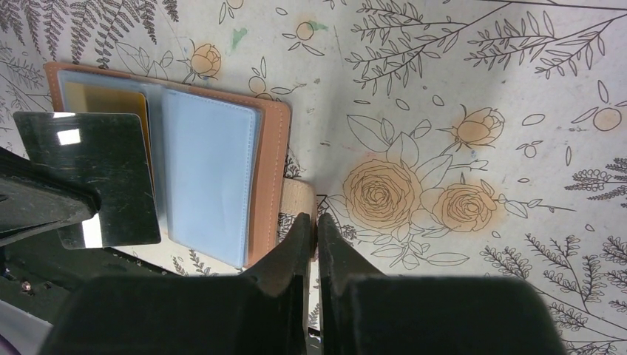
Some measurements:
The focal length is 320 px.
**Could you estimate how far the spot at pixel (219, 136) is from the camera?**
approx. 0.169 m

**Could you estimate how far the spot at pixel (7, 171) is from the camera?**
approx. 0.153 m

**Could you estimate how far the spot at pixel (239, 178) is from the camera?**
approx. 0.172 m

**Could you estimate how far the spot at pixel (585, 283) is from the camera?**
approx. 0.151 m

**Could you estimate how far the spot at pixel (153, 203) is from the camera?**
approx. 0.189 m

**Could you estimate how far the spot at pixel (384, 61) is from the camera?**
approx. 0.144 m

**Please tell me the depth of the spot at pixel (459, 186) as seen from the camera.**
approx. 0.153 m

**Calculate the distance from the spot at pixel (384, 61) to the spot at pixel (219, 136).**
approx. 0.091 m

